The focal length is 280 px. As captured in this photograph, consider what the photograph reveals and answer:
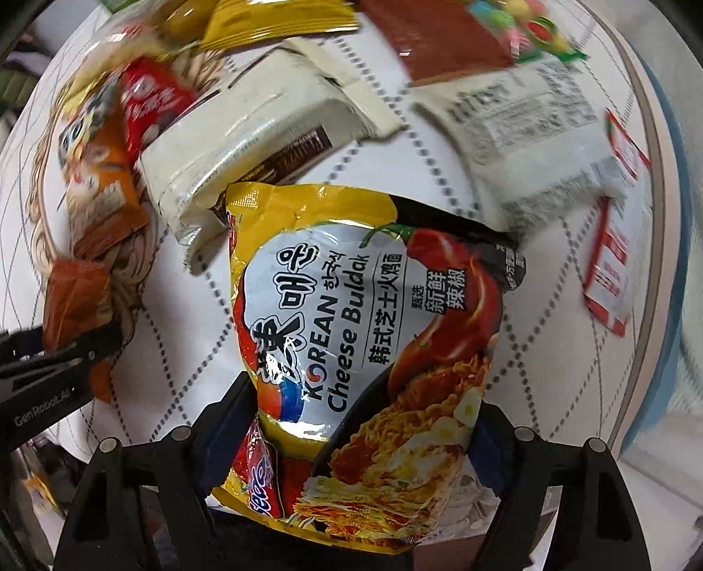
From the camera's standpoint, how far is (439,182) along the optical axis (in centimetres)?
15.5

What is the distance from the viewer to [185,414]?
16.9 cm

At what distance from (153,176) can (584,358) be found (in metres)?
0.309

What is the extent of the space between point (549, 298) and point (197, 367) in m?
0.239

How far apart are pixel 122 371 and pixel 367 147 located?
0.255m

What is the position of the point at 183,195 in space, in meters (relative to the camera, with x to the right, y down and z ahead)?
(-0.094, -0.052, 0.135)

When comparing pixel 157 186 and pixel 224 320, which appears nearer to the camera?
pixel 157 186

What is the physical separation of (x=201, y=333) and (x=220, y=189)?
0.317 feet

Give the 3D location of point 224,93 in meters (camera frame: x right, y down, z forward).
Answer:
(-0.084, -0.129, 0.143)

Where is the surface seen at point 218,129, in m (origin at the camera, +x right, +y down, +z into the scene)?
(-0.079, -0.095, 0.139)

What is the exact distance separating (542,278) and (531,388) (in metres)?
0.069

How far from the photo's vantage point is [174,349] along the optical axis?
6.81 inches

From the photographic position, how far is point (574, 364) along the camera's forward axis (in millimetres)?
143

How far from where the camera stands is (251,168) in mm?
147

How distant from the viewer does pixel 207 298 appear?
176mm

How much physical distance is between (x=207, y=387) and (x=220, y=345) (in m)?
0.033

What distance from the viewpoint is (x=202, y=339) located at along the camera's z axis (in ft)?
0.569

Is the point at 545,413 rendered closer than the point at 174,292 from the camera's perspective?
Yes

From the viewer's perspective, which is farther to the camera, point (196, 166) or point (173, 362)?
point (173, 362)

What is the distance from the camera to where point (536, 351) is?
0.475 feet

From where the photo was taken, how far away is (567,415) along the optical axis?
13.9 centimetres
